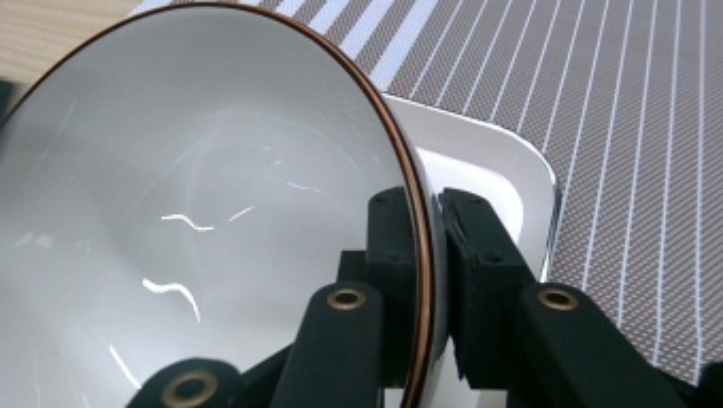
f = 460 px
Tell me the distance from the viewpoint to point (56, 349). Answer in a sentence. Seen from the camera, point (56, 349) lies at a depth of 10.8 centimetres.
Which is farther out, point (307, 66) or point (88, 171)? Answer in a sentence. Between point (307, 66) and point (88, 171), the more distant from the lens is point (88, 171).
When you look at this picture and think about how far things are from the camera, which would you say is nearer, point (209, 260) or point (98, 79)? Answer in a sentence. Checking point (209, 260) against point (98, 79), the one with less depth is point (98, 79).
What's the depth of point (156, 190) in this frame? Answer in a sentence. Point (156, 190) sits 12.2 centimetres from the camera.
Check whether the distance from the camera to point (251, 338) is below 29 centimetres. yes
